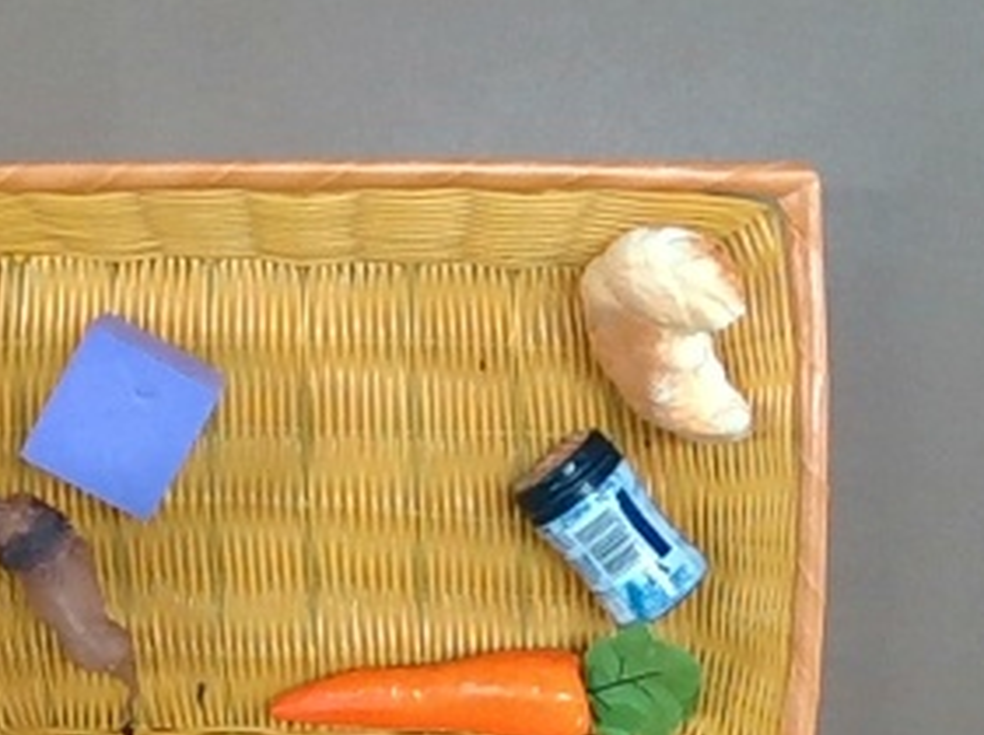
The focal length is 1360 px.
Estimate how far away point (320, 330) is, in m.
0.600
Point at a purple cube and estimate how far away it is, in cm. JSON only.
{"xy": [134, 404], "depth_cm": 54.7}
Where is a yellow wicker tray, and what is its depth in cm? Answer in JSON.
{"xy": [383, 306], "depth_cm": 59.7}
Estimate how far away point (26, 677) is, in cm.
62.5
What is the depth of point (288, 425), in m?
0.607
